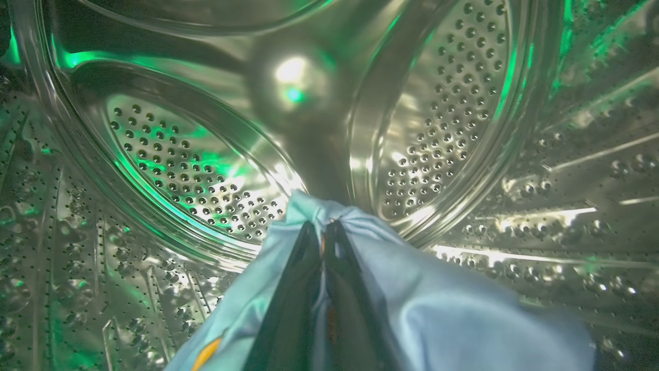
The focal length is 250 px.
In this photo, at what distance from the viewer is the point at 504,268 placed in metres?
0.24

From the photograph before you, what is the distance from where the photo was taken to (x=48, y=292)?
18.7 cm

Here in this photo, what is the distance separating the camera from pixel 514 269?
23.6 cm

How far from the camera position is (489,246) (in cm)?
26.4

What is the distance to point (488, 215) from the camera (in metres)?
0.27

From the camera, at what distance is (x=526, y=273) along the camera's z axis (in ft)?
0.74

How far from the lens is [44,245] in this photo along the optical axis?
19.6 centimetres

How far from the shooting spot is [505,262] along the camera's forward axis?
0.805 feet

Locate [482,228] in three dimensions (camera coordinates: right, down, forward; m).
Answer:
(0.167, 0.052, 0.277)

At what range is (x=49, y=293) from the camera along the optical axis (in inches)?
7.38

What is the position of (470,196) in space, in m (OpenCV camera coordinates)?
(0.161, 0.018, 0.289)
